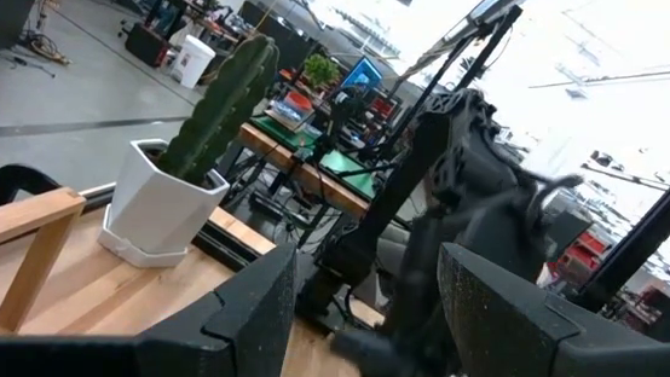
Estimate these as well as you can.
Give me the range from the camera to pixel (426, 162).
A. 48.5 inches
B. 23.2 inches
B.
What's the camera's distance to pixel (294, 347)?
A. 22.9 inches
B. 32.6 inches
A.
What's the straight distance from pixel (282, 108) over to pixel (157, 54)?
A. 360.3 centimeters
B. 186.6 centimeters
A.
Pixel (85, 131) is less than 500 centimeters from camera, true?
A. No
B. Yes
B.
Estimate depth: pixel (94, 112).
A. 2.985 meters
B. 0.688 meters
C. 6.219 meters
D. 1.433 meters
A.
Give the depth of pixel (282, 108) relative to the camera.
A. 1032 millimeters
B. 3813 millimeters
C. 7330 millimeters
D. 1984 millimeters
D.
